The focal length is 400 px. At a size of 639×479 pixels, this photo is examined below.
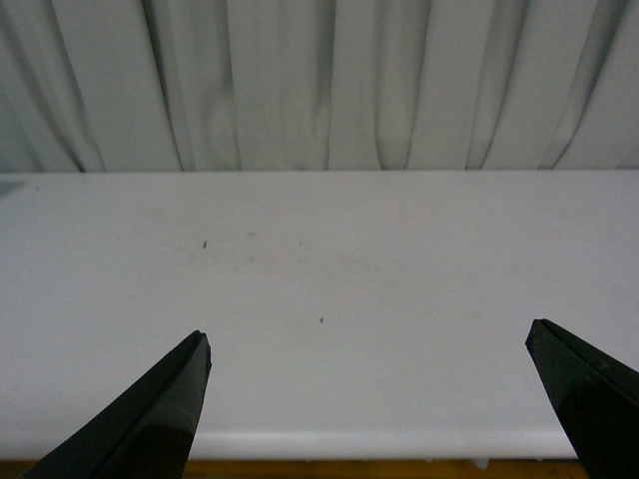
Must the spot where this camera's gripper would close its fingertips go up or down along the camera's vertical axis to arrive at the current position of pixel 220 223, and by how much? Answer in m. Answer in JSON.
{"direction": "up", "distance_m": 0.053}

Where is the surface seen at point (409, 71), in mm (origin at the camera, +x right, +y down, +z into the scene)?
(133, -256, 586)

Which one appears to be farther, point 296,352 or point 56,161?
point 56,161

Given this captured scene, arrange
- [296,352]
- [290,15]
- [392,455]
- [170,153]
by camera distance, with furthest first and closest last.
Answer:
[170,153]
[290,15]
[296,352]
[392,455]

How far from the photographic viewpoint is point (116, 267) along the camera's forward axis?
1.602 feet

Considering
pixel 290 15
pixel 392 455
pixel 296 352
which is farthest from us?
pixel 290 15

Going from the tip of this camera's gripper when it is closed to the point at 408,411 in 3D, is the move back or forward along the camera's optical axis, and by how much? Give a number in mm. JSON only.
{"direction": "forward", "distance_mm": 209}

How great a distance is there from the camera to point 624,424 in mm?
71

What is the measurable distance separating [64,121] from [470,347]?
26.44 inches

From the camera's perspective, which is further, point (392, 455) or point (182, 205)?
point (182, 205)

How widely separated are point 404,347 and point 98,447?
0.334 meters

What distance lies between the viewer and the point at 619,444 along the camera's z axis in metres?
0.073

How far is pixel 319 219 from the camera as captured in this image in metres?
0.577

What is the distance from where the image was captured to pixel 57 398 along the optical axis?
329 millimetres

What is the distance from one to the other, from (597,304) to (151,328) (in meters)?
0.468

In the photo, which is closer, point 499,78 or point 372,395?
point 372,395

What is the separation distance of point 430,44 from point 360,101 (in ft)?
0.401

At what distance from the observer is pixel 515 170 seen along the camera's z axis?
696mm

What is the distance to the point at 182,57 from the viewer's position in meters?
0.564

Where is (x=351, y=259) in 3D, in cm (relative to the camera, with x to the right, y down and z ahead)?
(3.9, 1.9, 49.0)

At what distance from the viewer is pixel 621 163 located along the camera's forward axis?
0.655m

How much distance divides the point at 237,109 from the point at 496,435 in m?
0.535

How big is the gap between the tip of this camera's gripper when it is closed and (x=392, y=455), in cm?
24.1

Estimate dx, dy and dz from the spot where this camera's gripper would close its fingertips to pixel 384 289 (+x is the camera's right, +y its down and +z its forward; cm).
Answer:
(6.4, 2.8, 34.2)

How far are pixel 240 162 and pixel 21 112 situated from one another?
0.339 meters

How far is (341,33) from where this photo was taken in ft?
1.777

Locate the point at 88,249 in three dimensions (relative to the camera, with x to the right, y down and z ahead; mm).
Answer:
(-305, 7, 520)
